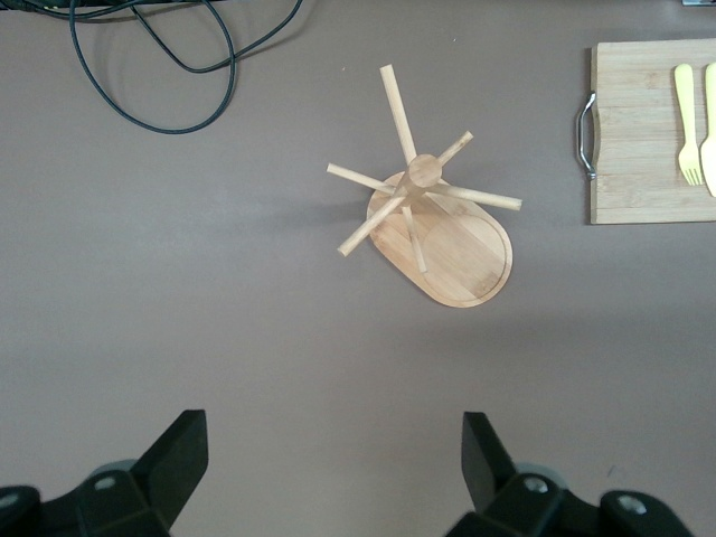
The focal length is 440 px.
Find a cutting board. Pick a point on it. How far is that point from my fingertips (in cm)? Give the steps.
Where the fingertips would meet: at (334, 437), depth ≈ 16.4 cm
Cutting board: at (640, 187), depth ≈ 58.4 cm
Ahead = object depth - fingertip depth = 58.4 - 16.4 = 42.0 cm
Right of the fingertips ≈ 38.9 cm
Down from the fingertips ≈ -17.9 cm
Straight-line distance = sqrt(ahead^2 + right^2 + down^2) = sqrt(42.0^2 + 38.9^2 + (-17.9)^2) = 60.0 cm
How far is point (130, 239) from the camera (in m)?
0.610
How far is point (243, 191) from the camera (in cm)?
60.5
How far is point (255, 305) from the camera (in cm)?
61.6
